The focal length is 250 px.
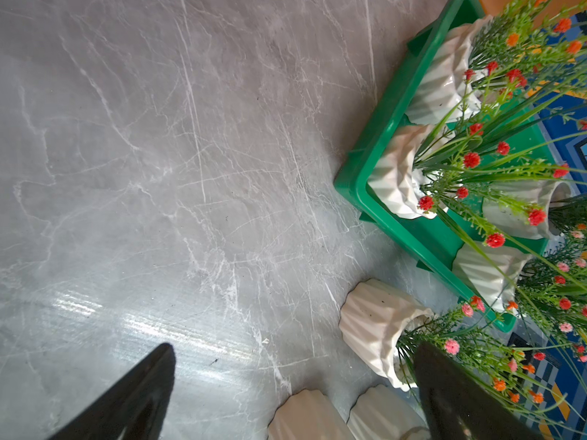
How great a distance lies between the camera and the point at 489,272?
345mm

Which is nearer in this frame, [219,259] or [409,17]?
[219,259]

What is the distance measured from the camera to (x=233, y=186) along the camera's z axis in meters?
0.24

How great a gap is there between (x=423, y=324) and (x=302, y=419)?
0.535ft

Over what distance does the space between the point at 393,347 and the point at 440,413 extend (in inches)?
7.02

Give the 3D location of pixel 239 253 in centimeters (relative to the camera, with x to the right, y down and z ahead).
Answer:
(-5.5, 3.1, 25.2)

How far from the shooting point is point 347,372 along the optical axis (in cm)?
33.4

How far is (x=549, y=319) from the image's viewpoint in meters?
0.29

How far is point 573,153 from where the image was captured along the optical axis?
52.3 centimetres

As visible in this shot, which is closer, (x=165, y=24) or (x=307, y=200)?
(x=165, y=24)

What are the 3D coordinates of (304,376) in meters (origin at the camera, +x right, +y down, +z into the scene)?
(0.013, 0.180, 0.306)

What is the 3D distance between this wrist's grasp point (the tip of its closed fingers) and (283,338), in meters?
0.21

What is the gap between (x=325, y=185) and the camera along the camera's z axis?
28.3cm

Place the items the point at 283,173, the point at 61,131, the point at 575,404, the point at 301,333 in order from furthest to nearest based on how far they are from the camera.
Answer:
the point at 575,404 → the point at 301,333 → the point at 283,173 → the point at 61,131

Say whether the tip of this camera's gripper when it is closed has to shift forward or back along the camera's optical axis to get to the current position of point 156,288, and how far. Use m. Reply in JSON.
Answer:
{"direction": "forward", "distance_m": 0.130}

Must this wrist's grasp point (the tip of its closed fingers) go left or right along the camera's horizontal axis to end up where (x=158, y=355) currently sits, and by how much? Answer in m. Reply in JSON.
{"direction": "left", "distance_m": 0.047}

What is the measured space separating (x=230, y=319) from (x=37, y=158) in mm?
199

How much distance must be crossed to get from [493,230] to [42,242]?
327 millimetres

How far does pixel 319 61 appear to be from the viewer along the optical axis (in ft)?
0.86

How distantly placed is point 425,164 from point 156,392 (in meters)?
0.23

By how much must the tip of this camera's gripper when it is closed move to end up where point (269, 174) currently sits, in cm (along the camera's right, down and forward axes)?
(-2.6, -9.3, 15.9)

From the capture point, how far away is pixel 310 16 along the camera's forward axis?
9.88 inches

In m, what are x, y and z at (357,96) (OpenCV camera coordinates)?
(0.075, -0.135, 0.286)

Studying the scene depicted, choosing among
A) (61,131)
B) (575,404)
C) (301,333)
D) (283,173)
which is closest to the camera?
(61,131)

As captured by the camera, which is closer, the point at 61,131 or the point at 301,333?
the point at 61,131

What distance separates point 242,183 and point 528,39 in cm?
26.1

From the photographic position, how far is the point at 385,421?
31.0 centimetres
